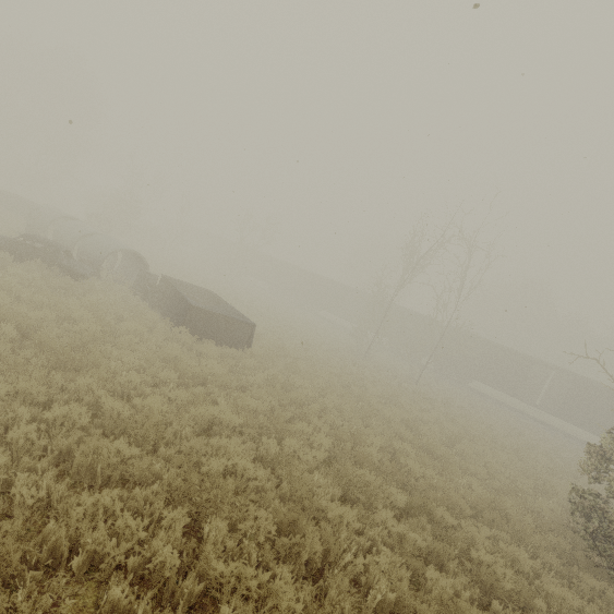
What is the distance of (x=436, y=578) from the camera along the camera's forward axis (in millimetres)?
5682

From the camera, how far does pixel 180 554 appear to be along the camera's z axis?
412 centimetres

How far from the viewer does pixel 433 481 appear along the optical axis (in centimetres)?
885

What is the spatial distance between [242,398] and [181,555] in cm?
452

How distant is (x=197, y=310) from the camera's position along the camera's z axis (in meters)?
13.1

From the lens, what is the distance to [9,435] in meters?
4.36

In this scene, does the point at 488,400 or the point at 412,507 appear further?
the point at 488,400

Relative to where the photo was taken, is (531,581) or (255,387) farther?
(255,387)

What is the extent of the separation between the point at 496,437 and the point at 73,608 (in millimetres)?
18805

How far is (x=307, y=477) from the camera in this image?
6.50 meters

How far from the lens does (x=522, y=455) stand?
52.0ft

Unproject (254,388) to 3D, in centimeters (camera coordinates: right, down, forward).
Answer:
(-154, 241, 1003)

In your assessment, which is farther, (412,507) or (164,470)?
(412,507)

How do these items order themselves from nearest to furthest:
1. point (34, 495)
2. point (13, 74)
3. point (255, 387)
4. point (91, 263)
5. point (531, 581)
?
1. point (34, 495)
2. point (531, 581)
3. point (255, 387)
4. point (91, 263)
5. point (13, 74)

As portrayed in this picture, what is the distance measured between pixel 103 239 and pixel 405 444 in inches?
686

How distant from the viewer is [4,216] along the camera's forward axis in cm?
2088

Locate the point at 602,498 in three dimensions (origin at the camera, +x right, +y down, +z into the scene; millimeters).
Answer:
(7119, 4662, 8592)

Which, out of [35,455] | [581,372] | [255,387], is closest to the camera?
[35,455]
